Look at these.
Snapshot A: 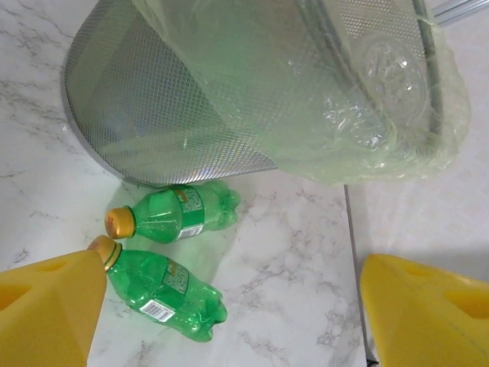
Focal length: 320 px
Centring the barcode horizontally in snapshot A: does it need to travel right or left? right
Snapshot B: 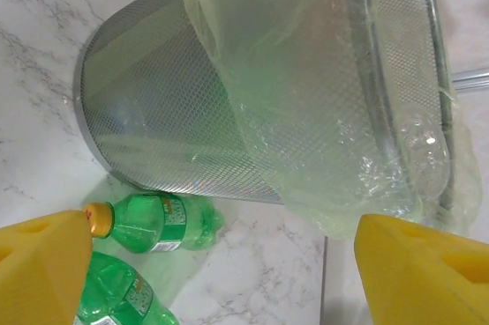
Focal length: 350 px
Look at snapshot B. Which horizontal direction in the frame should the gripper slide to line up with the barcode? left
